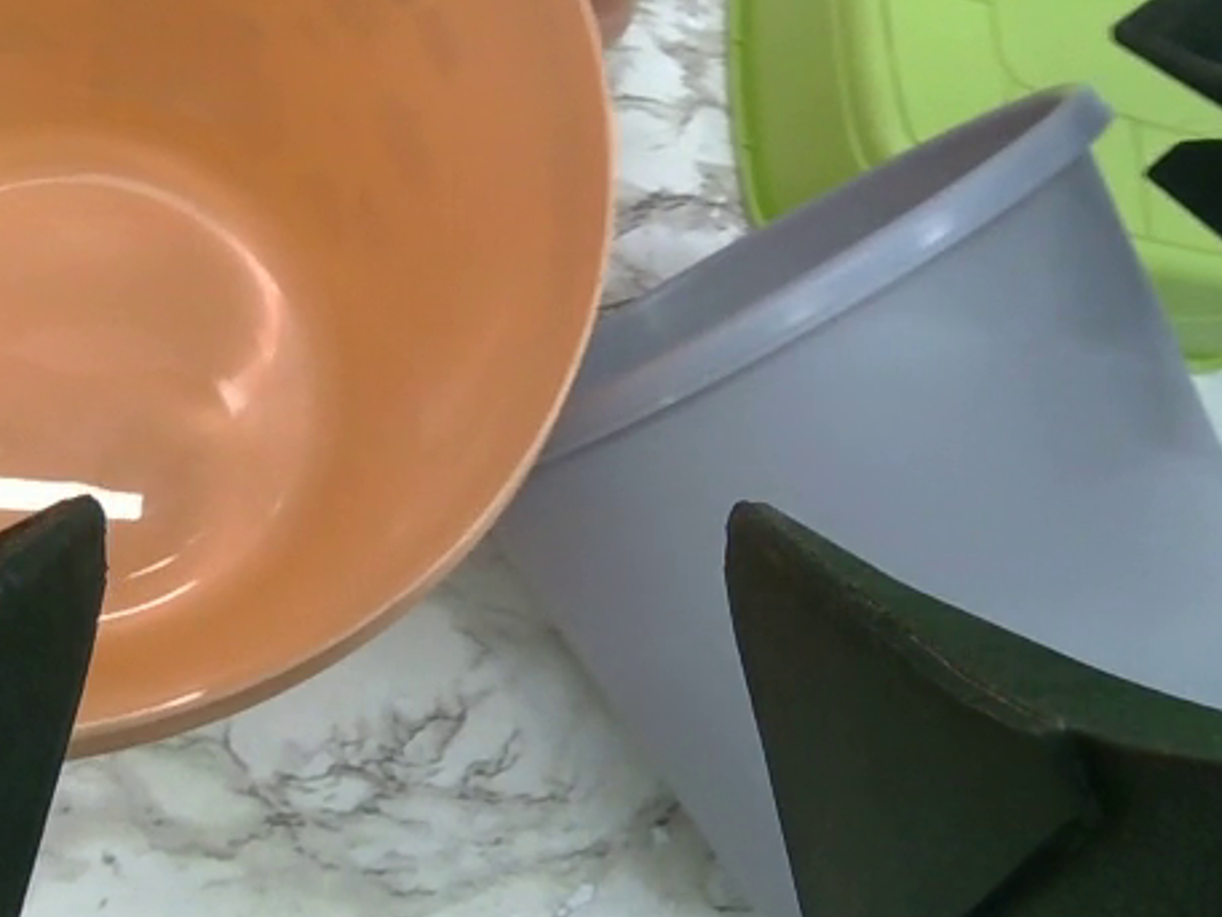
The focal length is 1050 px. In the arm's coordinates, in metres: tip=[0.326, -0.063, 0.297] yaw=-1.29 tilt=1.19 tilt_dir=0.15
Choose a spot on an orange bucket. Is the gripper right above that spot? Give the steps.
Orange bucket: pixel (78, 193)
Going straight down, the gripper lands at: (228, 641)
Gap right in the image ≈ -0.067 m
Gap up in the image ≈ 0.153 m
Image right, in the arm's axes = (cos(yaw), sin(yaw)) = (cos(-1.29), sin(-1.29)) = (0.277, -0.961)
Image up, in the arm's axes = (-sin(yaw), cos(yaw)) = (0.961, 0.277)
Move = gap right · image right + gap up · image up = -0.067 · (0.277, -0.961) + 0.153 · (0.961, 0.277) = (0.128, 0.107) m
Goal = tip + move = (0.326, -0.063) + (0.128, 0.107) = (0.454, 0.044) m
Distance to move = √(0.128² + 0.107²) = 0.167 m
Lined up (within 0.02 m)? 0.167 ≥ 0.02, so no
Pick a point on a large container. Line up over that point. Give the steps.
Large container: pixel (934, 434)
Going straight down, the gripper lands at: (228, 641)
Gap right in the image ≈ 0.148 m
Gap up in the image ≈ 0.038 m
Image right, in the arm's axes = (cos(yaw), sin(yaw)) = (cos(-1.29), sin(-1.29)) = (0.277, -0.961)
Image up, in the arm's axes = (-sin(yaw), cos(yaw)) = (0.961, 0.277)
Move = gap right · image right + gap up · image up = 0.148 · (0.277, -0.961) + 0.038 · (0.961, 0.277) = (0.078, -0.132) m
Goal = tip + move = (0.326, -0.063) + (0.078, -0.132) = (0.404, -0.195) m
Distance to move = √(0.078² + (-0.132)²) = 0.153 m
Lined up before the move (within 0.02 m)? 0.153 ≥ 0.02, so no
